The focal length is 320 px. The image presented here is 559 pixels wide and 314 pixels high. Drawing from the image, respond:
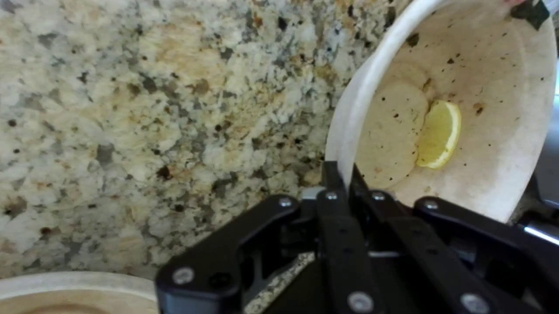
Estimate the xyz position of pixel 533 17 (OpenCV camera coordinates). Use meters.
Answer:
(0.148, -0.083, 0.188)

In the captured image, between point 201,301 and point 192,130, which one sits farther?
point 192,130

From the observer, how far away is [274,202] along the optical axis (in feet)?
0.396

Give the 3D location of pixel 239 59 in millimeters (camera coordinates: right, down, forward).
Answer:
(-28, -66, 213)

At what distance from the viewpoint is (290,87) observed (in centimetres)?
23.8

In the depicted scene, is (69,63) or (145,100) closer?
(69,63)

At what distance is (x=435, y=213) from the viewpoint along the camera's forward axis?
0.117m

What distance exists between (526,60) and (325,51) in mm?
131

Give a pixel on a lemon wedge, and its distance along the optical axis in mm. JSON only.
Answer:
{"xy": [438, 134], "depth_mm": 248}

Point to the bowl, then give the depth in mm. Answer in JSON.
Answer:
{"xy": [488, 91], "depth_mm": 229}

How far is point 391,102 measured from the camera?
0.235 meters

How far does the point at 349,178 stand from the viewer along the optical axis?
154 millimetres

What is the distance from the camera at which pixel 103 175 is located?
7.66 inches

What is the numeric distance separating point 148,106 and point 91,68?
0.035 metres

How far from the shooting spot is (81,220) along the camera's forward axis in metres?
0.197

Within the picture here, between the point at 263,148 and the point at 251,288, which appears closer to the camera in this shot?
the point at 251,288

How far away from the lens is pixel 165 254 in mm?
229

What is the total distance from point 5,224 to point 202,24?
0.523 ft

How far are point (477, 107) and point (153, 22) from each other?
22.8 cm
